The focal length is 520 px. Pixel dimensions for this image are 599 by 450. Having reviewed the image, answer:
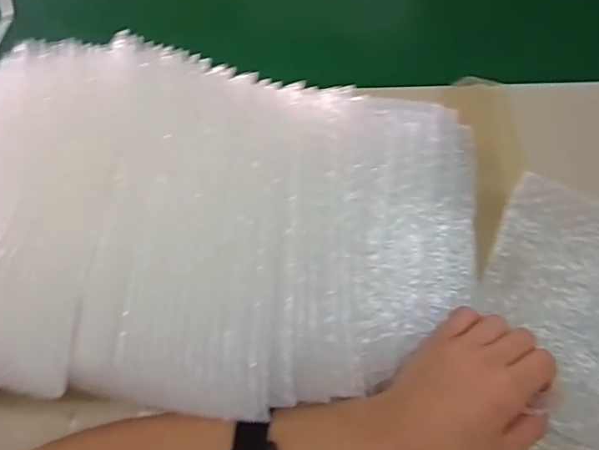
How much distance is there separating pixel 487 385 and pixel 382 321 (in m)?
0.08

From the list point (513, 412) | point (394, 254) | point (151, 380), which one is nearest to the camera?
point (151, 380)

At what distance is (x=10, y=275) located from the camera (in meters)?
0.30

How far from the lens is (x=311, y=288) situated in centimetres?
33.2

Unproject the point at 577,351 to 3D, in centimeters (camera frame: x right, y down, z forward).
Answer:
(20.0, 9.0, 37.5)

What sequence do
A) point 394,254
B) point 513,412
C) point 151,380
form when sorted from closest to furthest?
point 151,380, point 513,412, point 394,254

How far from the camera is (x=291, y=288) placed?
1.072 ft

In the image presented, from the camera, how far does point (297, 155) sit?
35.4 centimetres

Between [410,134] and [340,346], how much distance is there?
0.533 feet

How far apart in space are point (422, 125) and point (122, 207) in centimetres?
22.6

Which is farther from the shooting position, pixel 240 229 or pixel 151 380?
pixel 240 229

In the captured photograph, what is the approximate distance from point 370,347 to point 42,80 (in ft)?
0.93

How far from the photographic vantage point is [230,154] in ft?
1.12

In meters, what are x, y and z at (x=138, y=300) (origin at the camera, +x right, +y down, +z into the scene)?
(-0.093, 0.043, 0.305)

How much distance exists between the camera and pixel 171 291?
0.31 meters

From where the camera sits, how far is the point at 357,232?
1.171 ft

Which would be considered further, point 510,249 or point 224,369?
point 510,249

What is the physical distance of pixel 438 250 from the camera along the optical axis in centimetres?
39.1

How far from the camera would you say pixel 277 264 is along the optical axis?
32.8cm

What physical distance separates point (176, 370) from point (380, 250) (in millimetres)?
155

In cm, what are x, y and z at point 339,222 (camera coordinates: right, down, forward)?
(2.7, -0.2, 35.1)

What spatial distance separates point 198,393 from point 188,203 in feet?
0.37
